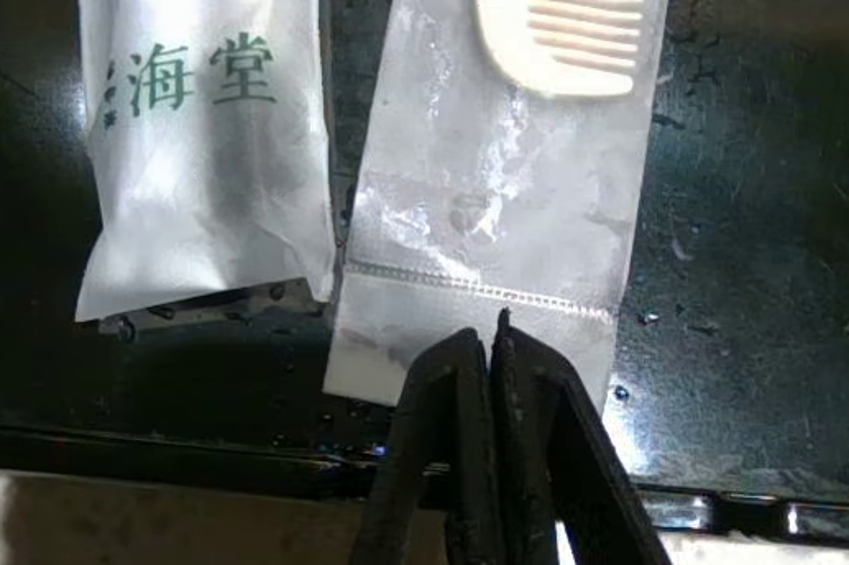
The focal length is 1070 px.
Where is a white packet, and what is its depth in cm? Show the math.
Position in the image: (204, 78)
Edges: (83, 69), (323, 67)
Size in the image = sqrt((323 - 83)^2 + (69 - 67)^2) = 240 px
Real size: about 3.3 cm
Depth = focal length * real size / size in the image = 1070 * 3.3 / 240 = 14.7 cm
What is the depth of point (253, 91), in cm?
13.7
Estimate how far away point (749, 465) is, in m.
0.159
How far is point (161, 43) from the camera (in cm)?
13.9
